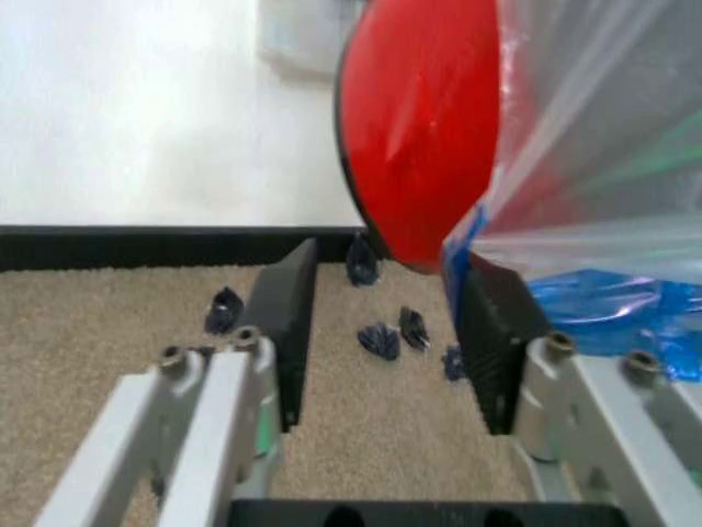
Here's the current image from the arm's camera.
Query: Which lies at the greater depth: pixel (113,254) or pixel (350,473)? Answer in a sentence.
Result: It would be pixel (113,254).
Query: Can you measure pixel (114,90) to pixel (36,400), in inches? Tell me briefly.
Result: ~9.7 inches
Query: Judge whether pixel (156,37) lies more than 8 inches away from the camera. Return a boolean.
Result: True
